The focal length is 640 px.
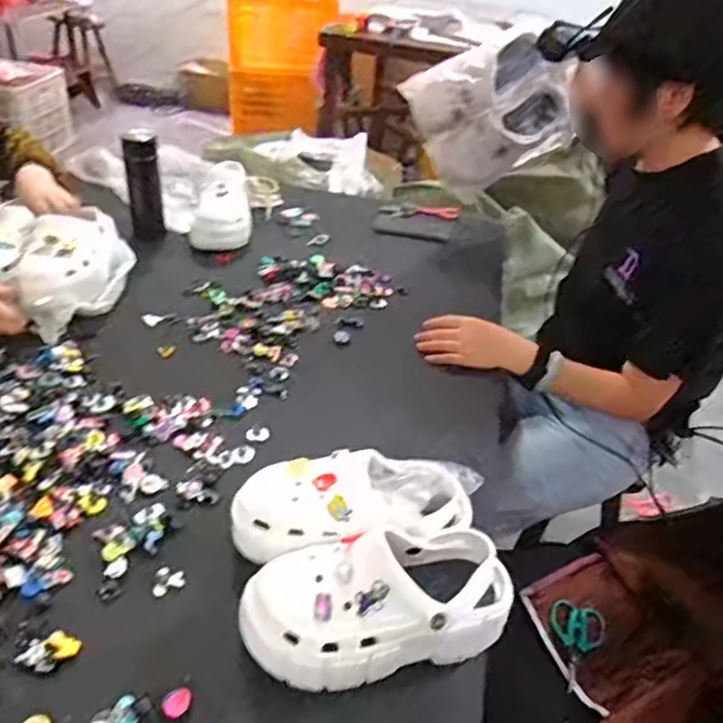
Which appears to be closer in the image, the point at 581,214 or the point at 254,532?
the point at 254,532

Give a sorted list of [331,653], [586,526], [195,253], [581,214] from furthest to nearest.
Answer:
[581,214], [586,526], [195,253], [331,653]

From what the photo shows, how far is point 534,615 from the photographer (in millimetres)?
1015

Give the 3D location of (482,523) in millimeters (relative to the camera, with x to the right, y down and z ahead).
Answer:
(220, 294, 1156)

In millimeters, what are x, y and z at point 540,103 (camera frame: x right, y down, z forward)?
(311, -450, 1113)

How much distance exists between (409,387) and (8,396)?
0.608 m

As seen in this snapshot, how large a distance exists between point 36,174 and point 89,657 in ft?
2.766

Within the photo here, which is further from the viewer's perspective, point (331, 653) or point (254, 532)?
point (254, 532)

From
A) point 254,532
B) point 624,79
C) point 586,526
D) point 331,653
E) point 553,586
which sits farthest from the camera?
point 586,526

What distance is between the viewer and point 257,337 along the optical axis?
100.0cm

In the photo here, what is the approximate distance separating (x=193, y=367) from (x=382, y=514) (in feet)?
1.360

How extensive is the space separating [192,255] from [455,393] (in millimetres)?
562

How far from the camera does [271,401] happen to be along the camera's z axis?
2.907 feet

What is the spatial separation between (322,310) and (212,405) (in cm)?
27.6

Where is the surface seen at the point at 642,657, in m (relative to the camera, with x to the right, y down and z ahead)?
(0.420, 0.443, 0.956)

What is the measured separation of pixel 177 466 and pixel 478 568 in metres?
0.376

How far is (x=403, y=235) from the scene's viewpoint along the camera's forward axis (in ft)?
4.290

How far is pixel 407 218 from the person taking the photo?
1.327 metres

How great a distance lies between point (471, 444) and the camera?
1.126 meters

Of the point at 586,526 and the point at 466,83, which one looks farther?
the point at 586,526

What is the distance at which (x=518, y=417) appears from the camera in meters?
1.080

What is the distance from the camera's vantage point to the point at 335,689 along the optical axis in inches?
22.64

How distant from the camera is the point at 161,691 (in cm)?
57.1
